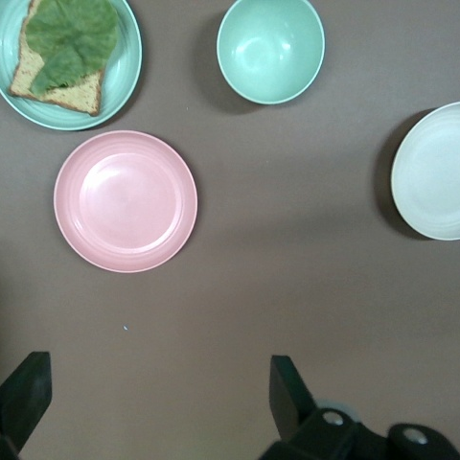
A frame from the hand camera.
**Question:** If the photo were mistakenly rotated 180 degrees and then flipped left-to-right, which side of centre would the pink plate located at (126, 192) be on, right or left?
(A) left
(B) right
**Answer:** (A) left

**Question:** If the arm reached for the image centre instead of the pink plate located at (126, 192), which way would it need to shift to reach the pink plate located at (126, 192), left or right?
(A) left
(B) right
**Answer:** (A) left

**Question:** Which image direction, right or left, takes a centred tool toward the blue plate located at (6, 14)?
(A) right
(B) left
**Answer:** (B) left

